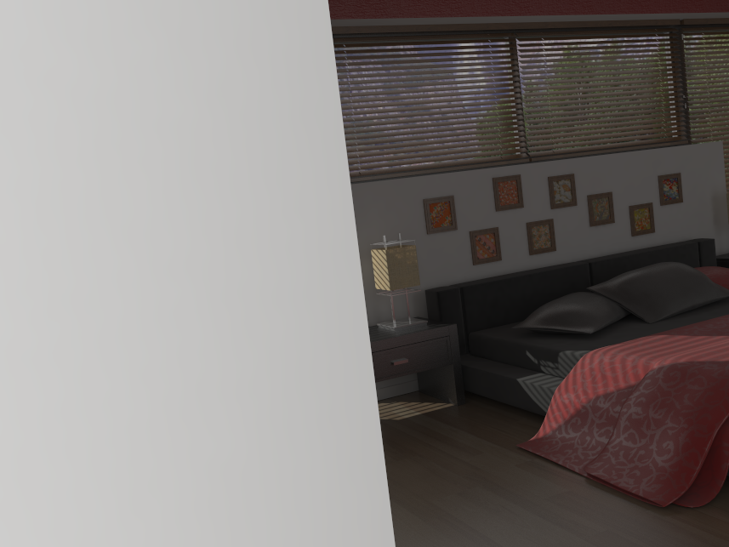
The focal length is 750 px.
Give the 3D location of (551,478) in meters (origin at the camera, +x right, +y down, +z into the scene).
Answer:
(0.70, 0.77, 2.83)

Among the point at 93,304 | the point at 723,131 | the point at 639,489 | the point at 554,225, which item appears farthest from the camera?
the point at 723,131

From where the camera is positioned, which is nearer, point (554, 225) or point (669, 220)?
point (554, 225)

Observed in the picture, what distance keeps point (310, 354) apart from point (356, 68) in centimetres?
412

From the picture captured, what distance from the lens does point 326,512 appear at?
464 millimetres

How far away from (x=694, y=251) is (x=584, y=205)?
0.83 metres

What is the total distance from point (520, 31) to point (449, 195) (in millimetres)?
1344

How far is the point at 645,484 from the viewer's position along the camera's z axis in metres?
2.59

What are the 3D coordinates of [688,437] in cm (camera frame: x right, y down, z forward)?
(110, 56, 259)

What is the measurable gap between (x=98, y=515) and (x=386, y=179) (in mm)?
4176

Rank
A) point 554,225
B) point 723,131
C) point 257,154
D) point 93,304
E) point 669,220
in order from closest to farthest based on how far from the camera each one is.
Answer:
point 93,304, point 257,154, point 554,225, point 669,220, point 723,131

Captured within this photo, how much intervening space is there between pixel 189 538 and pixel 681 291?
403cm

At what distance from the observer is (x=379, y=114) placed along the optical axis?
451cm

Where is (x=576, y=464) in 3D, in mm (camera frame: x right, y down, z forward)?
(809, 728, 2901)

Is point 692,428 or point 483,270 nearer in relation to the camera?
point 692,428

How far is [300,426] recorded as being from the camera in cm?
45

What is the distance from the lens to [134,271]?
0.41 meters

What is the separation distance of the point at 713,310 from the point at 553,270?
2.89 ft

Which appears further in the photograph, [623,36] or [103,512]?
[623,36]

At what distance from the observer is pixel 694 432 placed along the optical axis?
2.59 m

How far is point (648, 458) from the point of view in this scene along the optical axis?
2.68m

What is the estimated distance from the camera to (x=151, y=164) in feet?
1.34

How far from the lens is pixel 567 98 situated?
5030 millimetres
